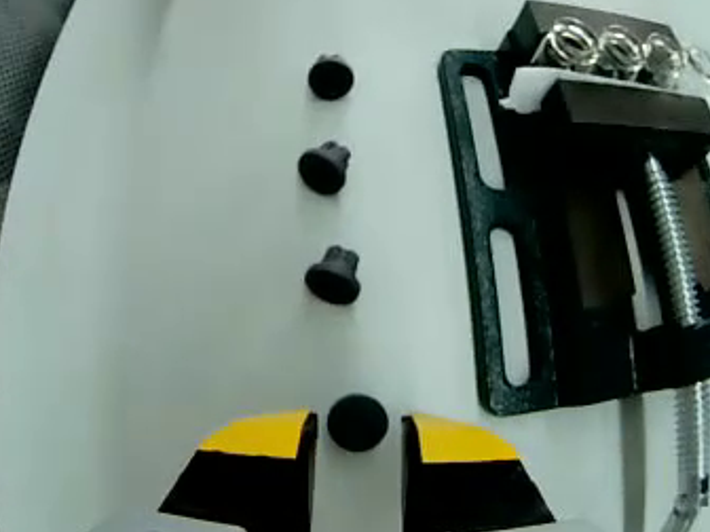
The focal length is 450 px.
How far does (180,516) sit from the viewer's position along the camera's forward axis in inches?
2.64

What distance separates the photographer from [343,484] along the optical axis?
0.454 feet

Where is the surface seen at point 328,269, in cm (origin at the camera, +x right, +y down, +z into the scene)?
(-0.8, 0.1, 14.1)

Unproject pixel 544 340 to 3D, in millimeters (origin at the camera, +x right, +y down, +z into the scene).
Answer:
(66, 28, 147)

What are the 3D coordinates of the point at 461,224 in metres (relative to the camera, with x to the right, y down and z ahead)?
(0.040, -0.015, 0.163)

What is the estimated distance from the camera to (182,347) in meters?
0.15

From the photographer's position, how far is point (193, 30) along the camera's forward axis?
0.18 m

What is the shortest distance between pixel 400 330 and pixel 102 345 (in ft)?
0.35

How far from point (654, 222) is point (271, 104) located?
6.13 inches

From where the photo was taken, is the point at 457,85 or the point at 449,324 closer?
the point at 449,324

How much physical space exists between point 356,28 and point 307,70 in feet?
0.11

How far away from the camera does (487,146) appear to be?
172 millimetres

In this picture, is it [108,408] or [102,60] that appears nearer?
[108,408]

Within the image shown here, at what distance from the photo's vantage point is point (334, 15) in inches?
7.39

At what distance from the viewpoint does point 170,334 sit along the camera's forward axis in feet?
0.48

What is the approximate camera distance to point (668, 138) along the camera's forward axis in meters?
0.13

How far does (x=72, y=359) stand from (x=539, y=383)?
0.552 feet

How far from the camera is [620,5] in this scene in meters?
0.20

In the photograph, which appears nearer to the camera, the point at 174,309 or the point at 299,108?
the point at 174,309

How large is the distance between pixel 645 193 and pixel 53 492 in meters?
0.25

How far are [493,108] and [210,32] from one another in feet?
0.44
